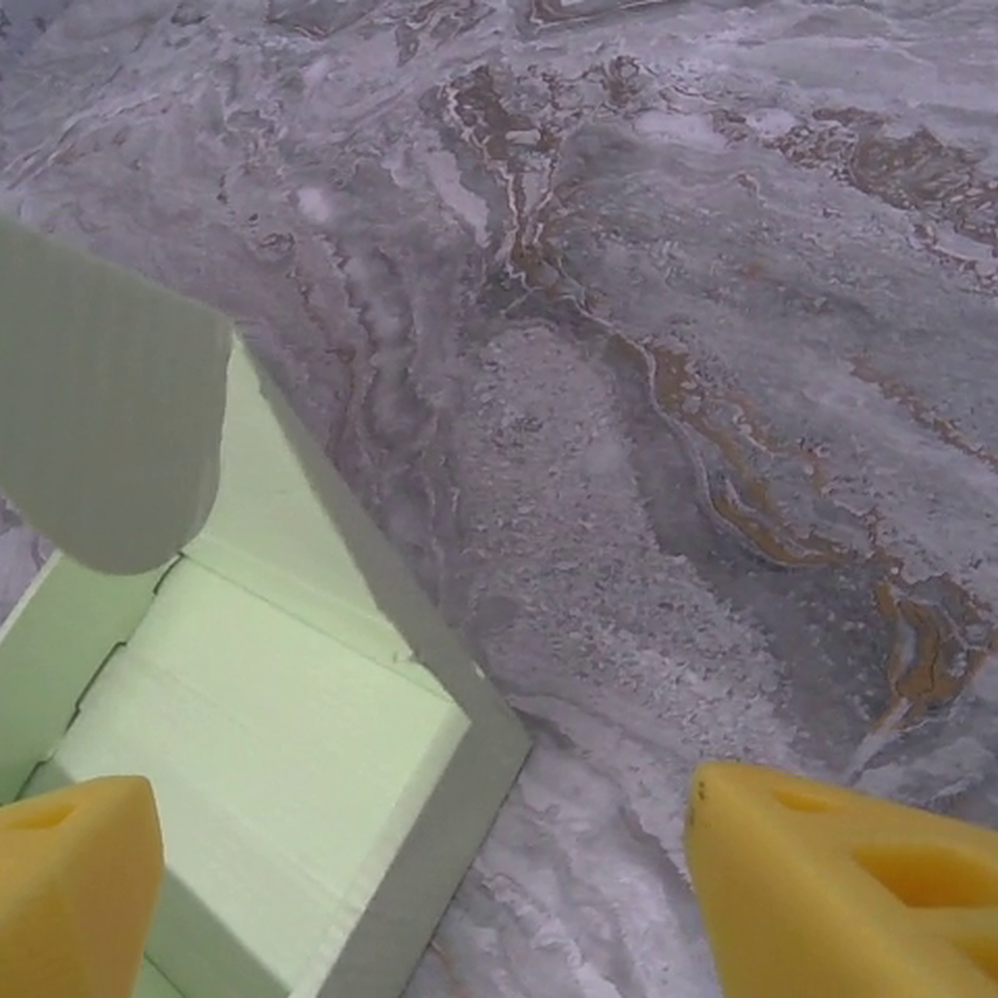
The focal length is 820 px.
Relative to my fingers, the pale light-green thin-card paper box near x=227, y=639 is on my left.
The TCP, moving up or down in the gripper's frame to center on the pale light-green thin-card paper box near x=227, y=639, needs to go 0.079 m down.
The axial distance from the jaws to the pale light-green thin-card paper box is 0.146 m.
